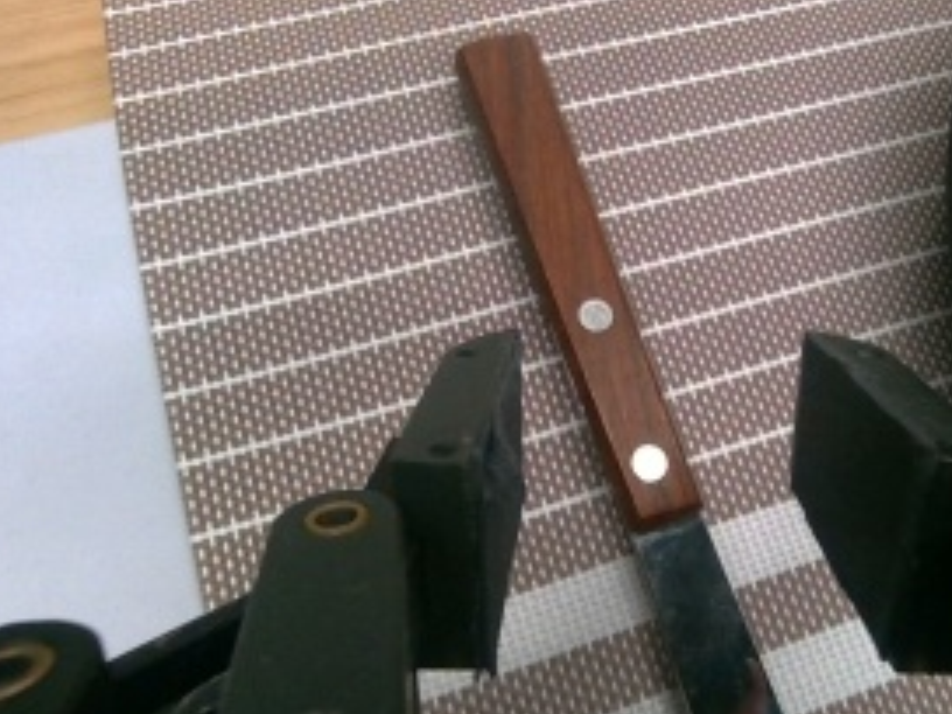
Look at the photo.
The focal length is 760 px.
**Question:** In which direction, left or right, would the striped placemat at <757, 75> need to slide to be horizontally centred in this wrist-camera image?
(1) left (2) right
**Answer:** (1)

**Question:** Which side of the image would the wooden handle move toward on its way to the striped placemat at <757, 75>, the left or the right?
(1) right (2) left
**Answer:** (1)

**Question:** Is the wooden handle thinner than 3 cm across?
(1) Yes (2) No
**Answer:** (1)

